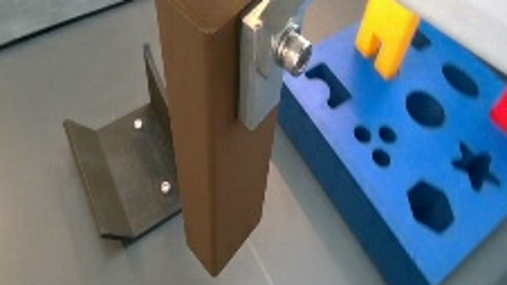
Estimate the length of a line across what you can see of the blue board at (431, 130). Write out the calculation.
True size ≈ 23.5 cm
Endpoints: (332, 198), (503, 82)
Size in the image = √((503 - 332)² + (198 - 82)²) = 207 px
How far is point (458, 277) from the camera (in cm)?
34.7
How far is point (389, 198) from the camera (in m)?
0.33
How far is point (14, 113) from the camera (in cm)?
42.6
